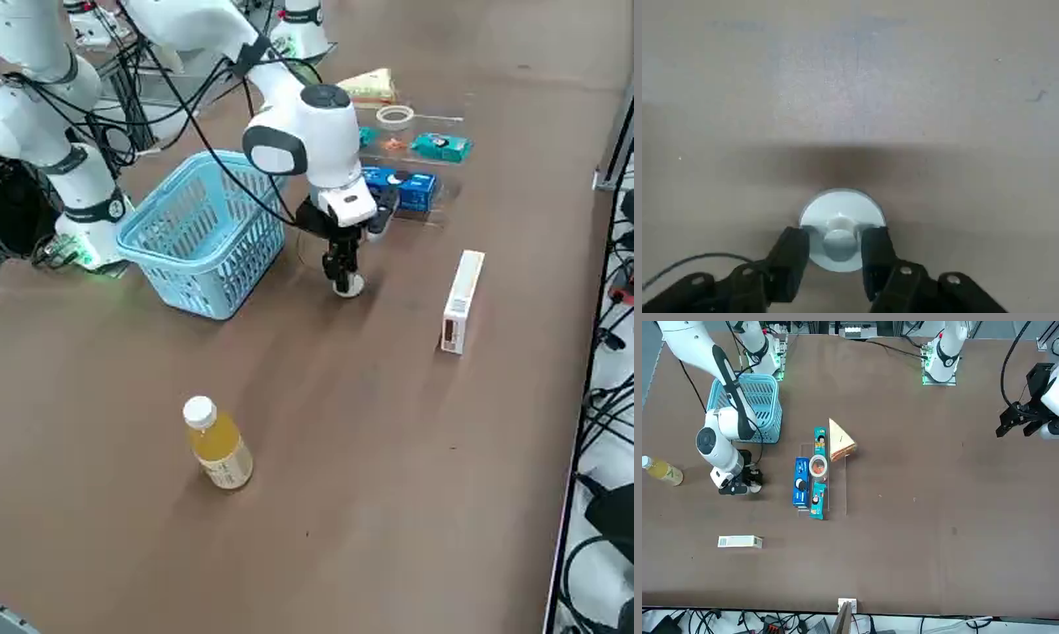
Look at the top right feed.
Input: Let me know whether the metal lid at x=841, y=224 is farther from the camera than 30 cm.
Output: No.
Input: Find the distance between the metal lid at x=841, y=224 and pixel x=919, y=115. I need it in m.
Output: 0.089 m.
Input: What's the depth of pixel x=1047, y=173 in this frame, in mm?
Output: 176 mm.
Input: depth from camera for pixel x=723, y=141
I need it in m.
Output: 0.175 m.
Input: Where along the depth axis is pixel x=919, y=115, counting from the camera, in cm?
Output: 17.2 cm.
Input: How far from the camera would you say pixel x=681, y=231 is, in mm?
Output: 184 mm.
